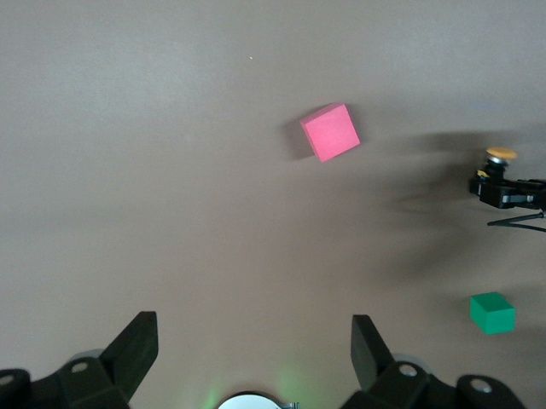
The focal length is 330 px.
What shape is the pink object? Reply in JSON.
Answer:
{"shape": "cube"}
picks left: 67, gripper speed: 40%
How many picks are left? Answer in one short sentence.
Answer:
There are 67 picks left.
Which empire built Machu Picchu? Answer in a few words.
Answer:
The Inca Empire
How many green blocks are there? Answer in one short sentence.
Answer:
There is one green block.
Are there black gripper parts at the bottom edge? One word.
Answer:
Yes
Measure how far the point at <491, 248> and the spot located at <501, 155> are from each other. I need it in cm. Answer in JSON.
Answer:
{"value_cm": 18.9}
